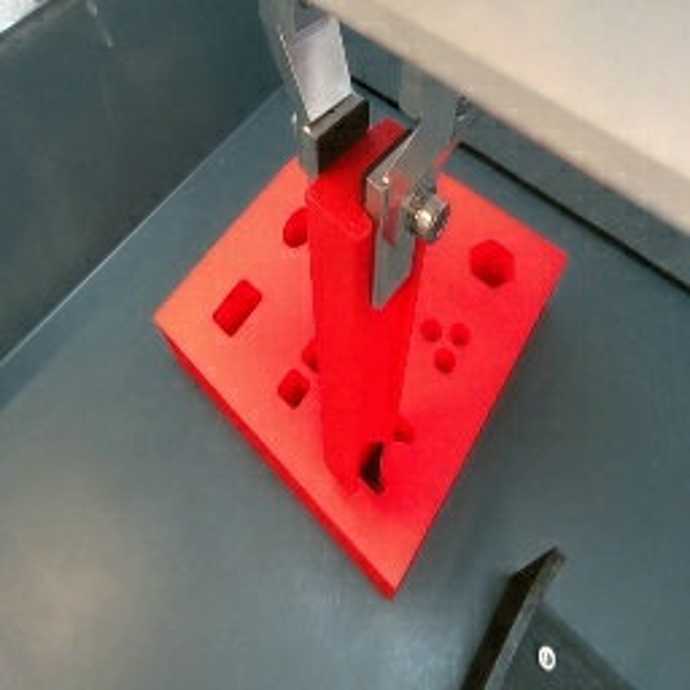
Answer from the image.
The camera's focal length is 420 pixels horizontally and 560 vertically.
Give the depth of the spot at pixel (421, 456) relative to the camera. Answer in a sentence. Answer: Relative to the camera, the spot at pixel (421, 456) sits at a depth of 26.5 centimeters.
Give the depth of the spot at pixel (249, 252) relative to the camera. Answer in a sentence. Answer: Relative to the camera, the spot at pixel (249, 252) sits at a depth of 33.6 centimeters.
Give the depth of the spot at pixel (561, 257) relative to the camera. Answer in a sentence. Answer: Relative to the camera, the spot at pixel (561, 257) sits at a depth of 31.8 centimeters.
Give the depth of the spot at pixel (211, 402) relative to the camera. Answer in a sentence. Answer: Relative to the camera, the spot at pixel (211, 402) sits at a depth of 34.2 centimeters.
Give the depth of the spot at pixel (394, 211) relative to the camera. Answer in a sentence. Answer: Relative to the camera, the spot at pixel (394, 211) sits at a depth of 11.7 centimeters.
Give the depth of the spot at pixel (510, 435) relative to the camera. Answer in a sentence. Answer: Relative to the camera, the spot at pixel (510, 435) sits at a depth of 31.8 centimeters.
